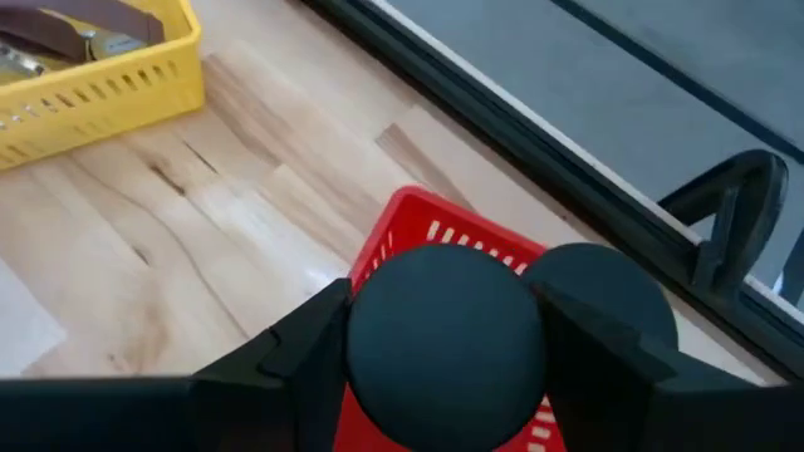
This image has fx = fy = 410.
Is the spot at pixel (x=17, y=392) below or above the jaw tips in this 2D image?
below
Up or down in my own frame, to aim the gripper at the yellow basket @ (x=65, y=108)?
up
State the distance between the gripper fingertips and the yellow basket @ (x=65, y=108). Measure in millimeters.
around 203 mm
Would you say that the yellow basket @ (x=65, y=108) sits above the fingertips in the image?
yes
